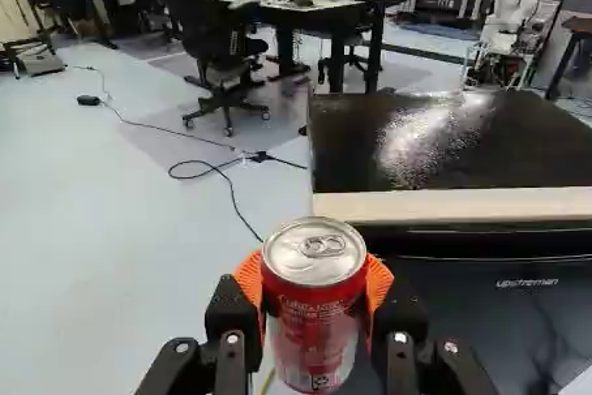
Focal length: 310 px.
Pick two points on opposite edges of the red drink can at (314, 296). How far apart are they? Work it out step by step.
Physical size ~ 11.2 cm
Edges: (314, 218), (314, 394)
Apparent size = 394 - 218 = 176 px
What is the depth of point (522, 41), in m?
2.565
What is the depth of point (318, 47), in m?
4.065
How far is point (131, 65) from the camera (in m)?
3.509
